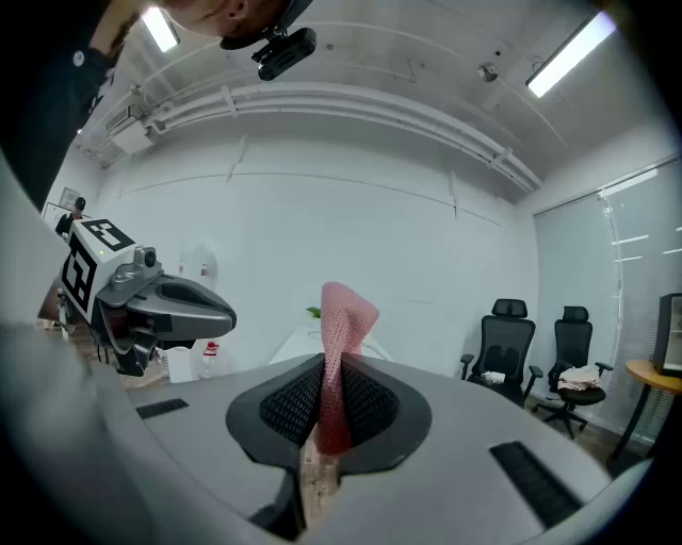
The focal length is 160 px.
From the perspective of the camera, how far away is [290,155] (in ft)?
4.741

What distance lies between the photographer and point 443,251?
4.833ft

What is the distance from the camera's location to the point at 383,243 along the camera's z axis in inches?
56.46

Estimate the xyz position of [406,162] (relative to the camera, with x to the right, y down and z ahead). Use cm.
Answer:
(75.3, -126.7, 153.5)

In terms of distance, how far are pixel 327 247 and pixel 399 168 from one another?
1.194 m

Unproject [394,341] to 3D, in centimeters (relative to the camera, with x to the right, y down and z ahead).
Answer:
(50.4, 61.9, 137.7)

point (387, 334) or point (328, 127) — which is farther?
point (328, 127)

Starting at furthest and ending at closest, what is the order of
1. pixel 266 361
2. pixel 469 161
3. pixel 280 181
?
pixel 469 161 > pixel 280 181 > pixel 266 361

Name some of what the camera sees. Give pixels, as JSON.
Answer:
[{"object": "cloth", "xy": [343, 319]}]

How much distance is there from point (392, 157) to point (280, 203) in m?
1.327

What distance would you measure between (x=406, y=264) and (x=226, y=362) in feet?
6.425

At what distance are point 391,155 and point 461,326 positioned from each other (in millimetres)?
2022

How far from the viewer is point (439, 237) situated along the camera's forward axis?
1481 mm

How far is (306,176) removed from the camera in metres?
1.435

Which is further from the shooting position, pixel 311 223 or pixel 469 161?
pixel 469 161

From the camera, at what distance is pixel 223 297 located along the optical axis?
51.00 inches

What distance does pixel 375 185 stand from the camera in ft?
4.844

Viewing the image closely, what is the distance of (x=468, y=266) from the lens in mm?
1483
